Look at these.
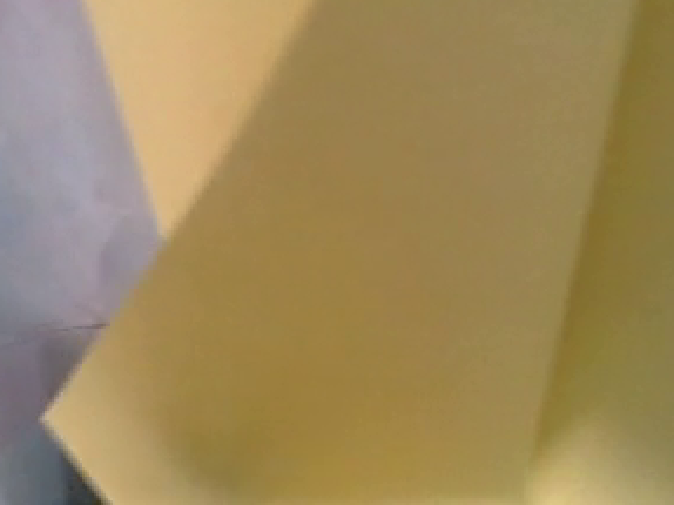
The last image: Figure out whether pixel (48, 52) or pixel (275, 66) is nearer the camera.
The nearer one is pixel (275, 66).
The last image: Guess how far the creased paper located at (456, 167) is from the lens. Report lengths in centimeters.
Maybe 9.4 cm.
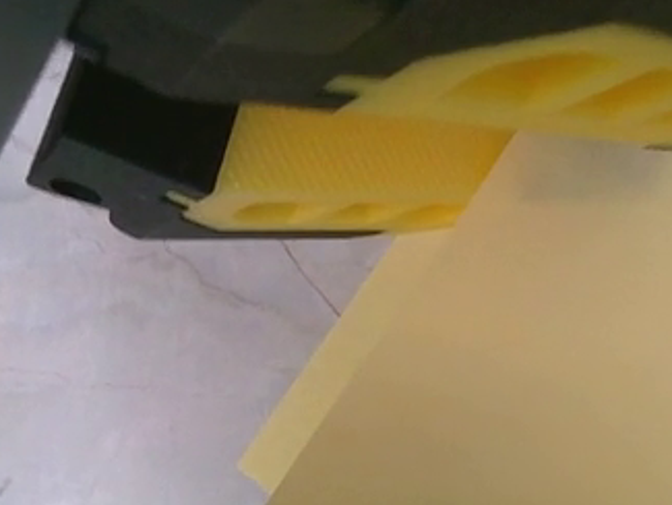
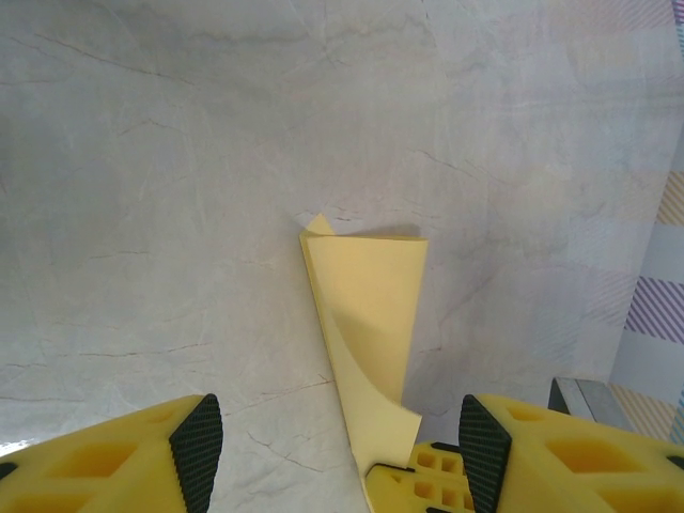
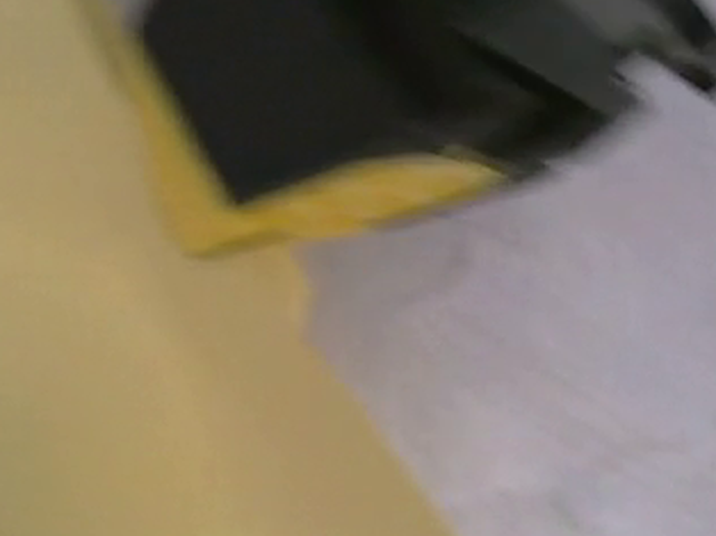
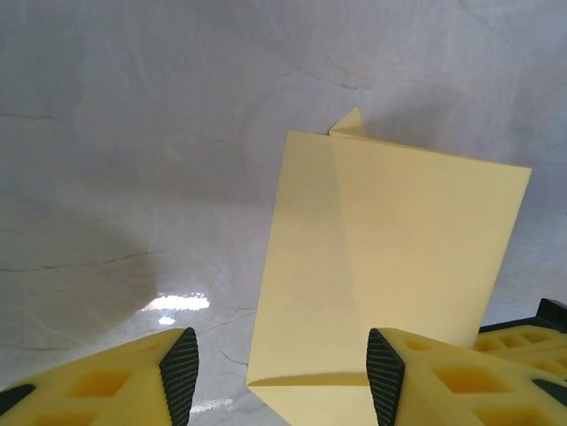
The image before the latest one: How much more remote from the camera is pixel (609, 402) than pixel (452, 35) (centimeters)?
Pixel (609, 402) is 9.0 cm farther back.
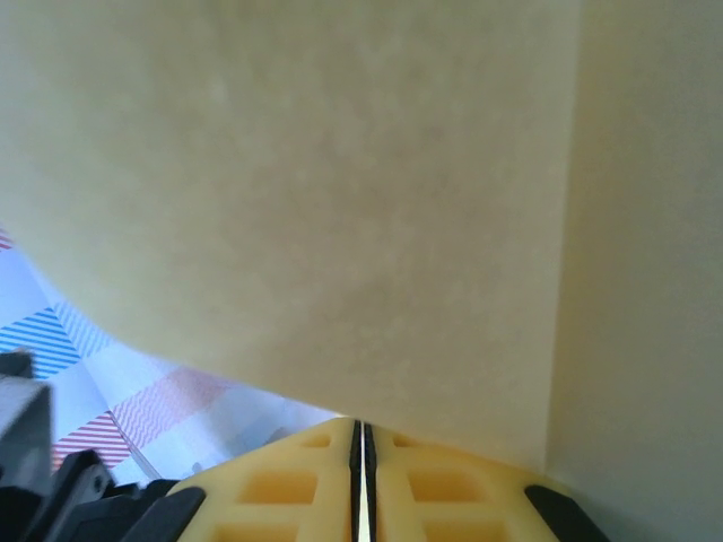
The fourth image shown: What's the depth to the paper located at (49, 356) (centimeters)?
About 19.3 cm from the camera.
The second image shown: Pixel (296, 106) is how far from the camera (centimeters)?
I'd estimate 6.2 cm.
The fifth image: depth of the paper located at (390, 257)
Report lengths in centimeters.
Looks like 13.5 cm.
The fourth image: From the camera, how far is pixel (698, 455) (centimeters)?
Around 21.9 cm.
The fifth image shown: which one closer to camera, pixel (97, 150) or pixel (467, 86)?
Pixel (97, 150) is closest.
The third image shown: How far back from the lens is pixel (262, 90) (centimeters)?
15.4 cm, roughly.
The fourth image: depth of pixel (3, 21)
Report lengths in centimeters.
Roughly 21.3 cm.
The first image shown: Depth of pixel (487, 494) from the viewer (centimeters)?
It's 10.7 cm away.
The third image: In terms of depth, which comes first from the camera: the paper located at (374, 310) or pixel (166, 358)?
Pixel (166, 358) is nearer the lens.
